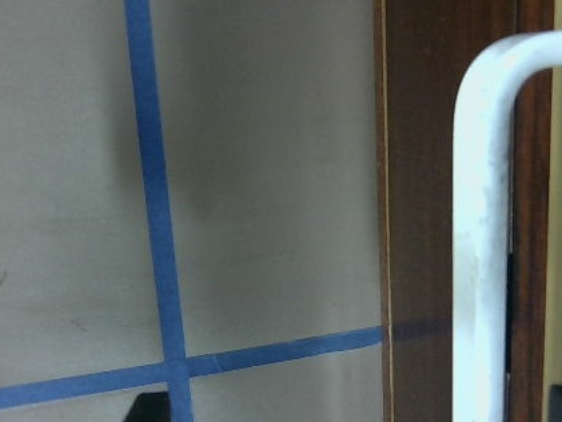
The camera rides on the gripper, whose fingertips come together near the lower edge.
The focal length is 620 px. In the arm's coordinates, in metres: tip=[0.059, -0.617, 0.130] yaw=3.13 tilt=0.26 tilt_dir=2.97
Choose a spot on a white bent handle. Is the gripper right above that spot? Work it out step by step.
White bent handle: at (497, 74)
Spot straight below the gripper: (261, 261)
Error right in the picture ≈ 0.025 m
Error up in the picture ≈ 0.082 m
Picture right, in the arm's axes = (cos(yaw), sin(yaw)) = (cos(3.13), sin(3.13)) = (-1.000, 0.012)
Picture up, in the arm's axes = (-sin(yaw), cos(yaw)) = (-0.012, -1.000)
Move = error right * picture right + error up * picture up = 0.025 * (-1.000, 0.012) + 0.082 * (-0.012, -1.000) = (-0.026, -0.082) m
New position = tip + move = (0.059, -0.617) + (-0.026, -0.082) = (0.033, -0.699) m
Length of the move = sqrt((-0.026)^2 + (-0.082)^2) = 0.086 m
Lined up (within 0.02 m)? 0.086 >= 0.02, so no
